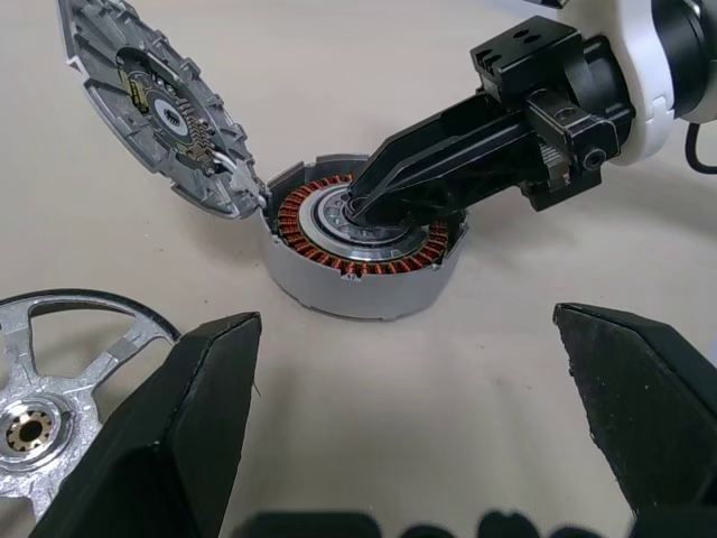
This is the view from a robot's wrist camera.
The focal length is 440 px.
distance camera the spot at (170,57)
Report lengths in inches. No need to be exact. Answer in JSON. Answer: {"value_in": 6}
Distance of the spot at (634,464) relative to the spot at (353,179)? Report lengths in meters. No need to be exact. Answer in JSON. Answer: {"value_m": 0.14}
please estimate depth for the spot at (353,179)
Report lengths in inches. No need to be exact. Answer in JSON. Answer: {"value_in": 7}
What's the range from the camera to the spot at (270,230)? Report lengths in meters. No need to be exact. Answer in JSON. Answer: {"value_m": 0.17}
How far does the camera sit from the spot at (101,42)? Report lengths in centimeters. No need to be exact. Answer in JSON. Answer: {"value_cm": 12}
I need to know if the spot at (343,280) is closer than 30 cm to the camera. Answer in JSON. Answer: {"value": true}
